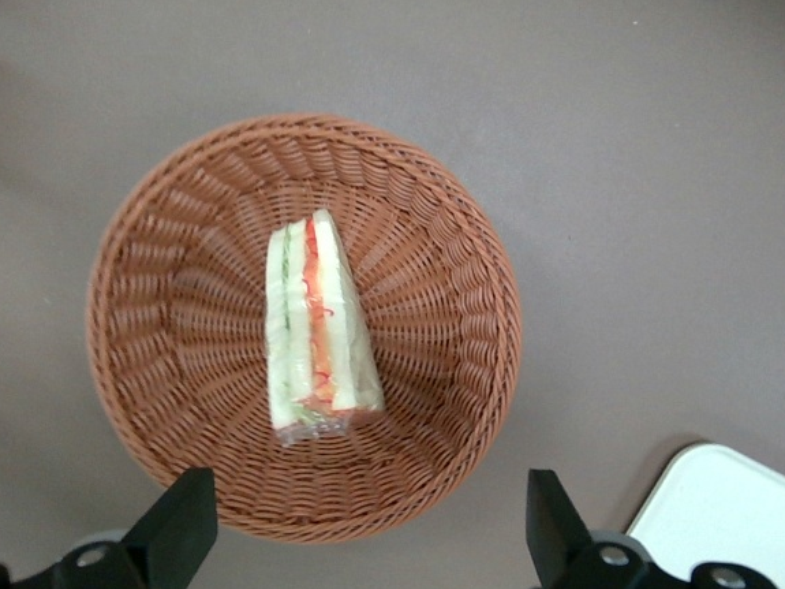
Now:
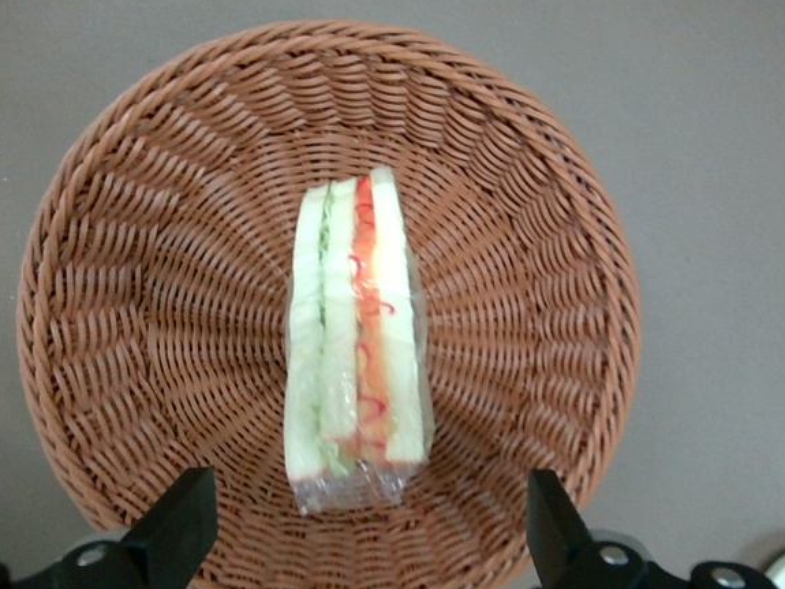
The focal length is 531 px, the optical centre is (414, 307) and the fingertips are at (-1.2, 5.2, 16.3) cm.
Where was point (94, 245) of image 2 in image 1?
[131, 293]
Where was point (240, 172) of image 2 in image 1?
[224, 225]
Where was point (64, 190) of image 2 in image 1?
[106, 261]
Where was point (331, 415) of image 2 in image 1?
[294, 386]
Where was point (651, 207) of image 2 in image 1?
[535, 202]
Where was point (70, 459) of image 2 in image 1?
[138, 443]
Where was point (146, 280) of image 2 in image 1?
[170, 312]
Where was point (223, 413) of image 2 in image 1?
[239, 399]
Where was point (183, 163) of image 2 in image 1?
[183, 225]
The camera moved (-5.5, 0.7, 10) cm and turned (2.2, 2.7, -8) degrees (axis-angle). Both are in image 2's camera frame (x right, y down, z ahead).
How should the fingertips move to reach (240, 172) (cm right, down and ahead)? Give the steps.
In image 1: (224, 225)
Lens distortion: small
Without the rotation = (224, 225) rotated by (-2.2, -2.7, 8) degrees = (209, 217)
Shift in y = 217 - 172 = 45 px
Pixels from centre = 217 - 307 = -90 px
Depth = (focal length * move down - pixels from centre * move ahead) / shift = (531 * 0.7 - (-90) * 10) / 45 = (371.7 - (-900)) / 45 = 1271.7 / 45 = 28.3 cm
Right of the camera = (x - centre x) * depth / focal length = (240 - 414) * 28.3 / 531 = -9.3 cm
Down from the camera = (y - centre y) * depth / focal length = (172 - 307) * 28.3 / 531 = -7.2 cm
From the fingertips = (right, down, depth) - fingertips = (-9.3, -7.2, 28.3) - (-1.2, 5.2, 16.3) = (-8.1, -12.4, 12.0) cm
If I closed now, would that point be between the fingertips? no
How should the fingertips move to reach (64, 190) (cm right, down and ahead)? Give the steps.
In image 1: (106, 261)
Lens distortion: small
Without the rotation = (106, 261) rotated by (-2.2, -2.7, 8) degrees = (81, 235)
Shift in y = 235 - 190 = 45 px
Pixels from centre = 235 - 307 = -72 px
Depth = (focal length * move down - pixels from centre * move ahead) / shift = (531 * 0.7 - (-72) * 10) / 45 = (371.7 - (-720)) / 45 = 1091.7 / 45 = 24.3 cm
Right of the camera ~ -16.2 cm
Down from the camera ~ -5.4 cm
From the fingertips = (right, down, depth) - fingertips = (-16.2, -5.4, 24.3) - (-1.2, 5.2, 16.3) = (-15.0, -10.6, 8.0) cm
If I closed now, would that point be between the fingertips? no
